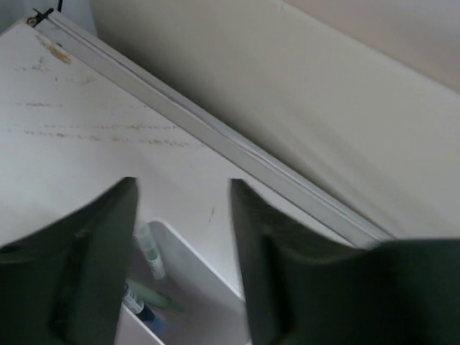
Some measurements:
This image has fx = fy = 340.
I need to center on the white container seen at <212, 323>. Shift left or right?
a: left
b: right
b: right
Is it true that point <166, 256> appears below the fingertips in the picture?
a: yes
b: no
a: yes
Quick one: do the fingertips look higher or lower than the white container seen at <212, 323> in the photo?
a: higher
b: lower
a: higher
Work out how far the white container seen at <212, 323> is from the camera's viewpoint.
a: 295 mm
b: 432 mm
a: 295 mm
